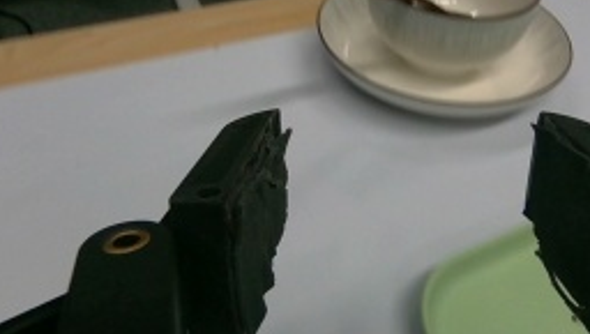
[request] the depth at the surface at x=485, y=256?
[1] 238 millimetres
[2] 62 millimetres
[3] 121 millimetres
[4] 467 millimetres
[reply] 1
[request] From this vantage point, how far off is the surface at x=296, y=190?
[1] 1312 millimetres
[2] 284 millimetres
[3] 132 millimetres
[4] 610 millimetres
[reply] 2
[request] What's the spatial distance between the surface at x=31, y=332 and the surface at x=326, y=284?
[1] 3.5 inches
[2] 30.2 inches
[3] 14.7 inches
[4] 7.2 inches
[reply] 4
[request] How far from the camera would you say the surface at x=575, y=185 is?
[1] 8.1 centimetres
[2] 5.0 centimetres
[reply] 1
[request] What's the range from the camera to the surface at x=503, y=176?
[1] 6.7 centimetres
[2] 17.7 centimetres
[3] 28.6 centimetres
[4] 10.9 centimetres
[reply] 3
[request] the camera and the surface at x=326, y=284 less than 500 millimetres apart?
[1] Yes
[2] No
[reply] 1
